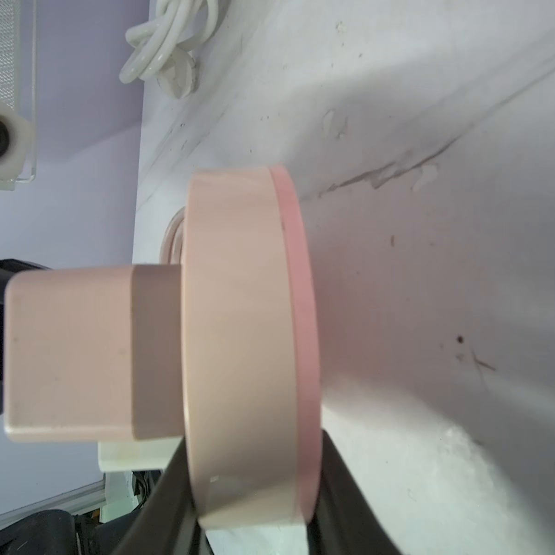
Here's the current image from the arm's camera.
The gripper should point straight at the socket at <236, 336>. How far must it move in each in-plane direction, in centimeters?
I'd say 0.4 cm left and 4.7 cm up.
